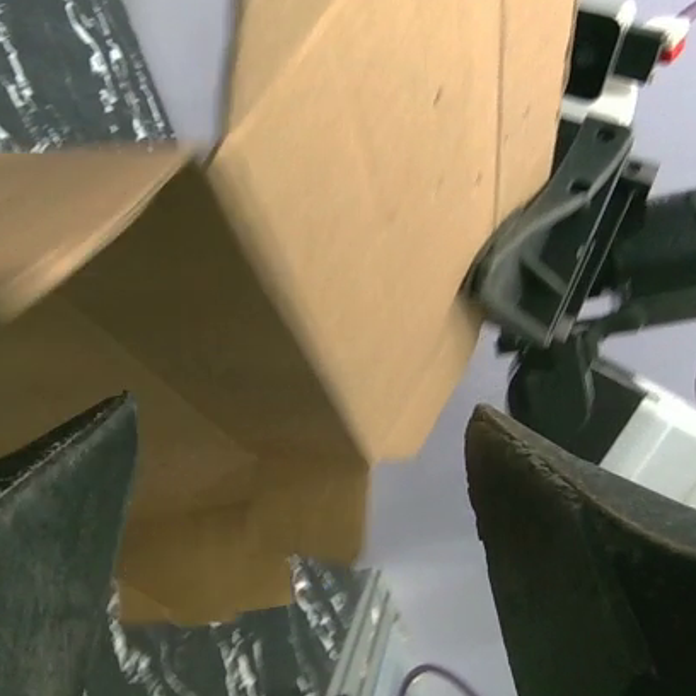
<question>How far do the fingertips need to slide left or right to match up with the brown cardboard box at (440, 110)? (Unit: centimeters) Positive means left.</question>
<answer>-3</answer>
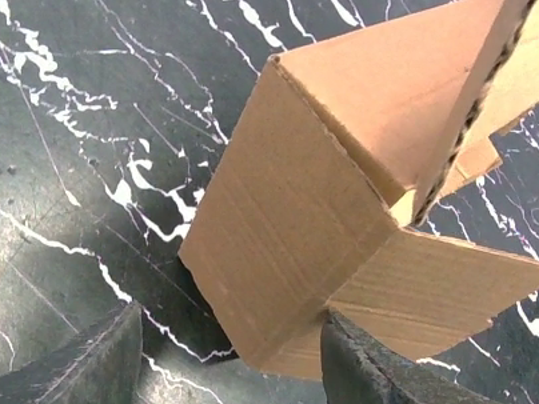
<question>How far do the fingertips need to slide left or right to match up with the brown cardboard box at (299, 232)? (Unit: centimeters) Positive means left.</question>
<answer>-2</answer>
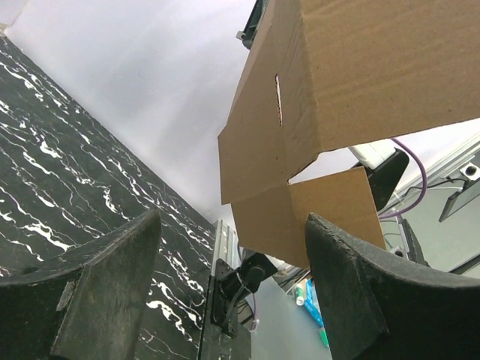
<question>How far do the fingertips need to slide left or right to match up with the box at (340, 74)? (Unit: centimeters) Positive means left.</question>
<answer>-4</answer>
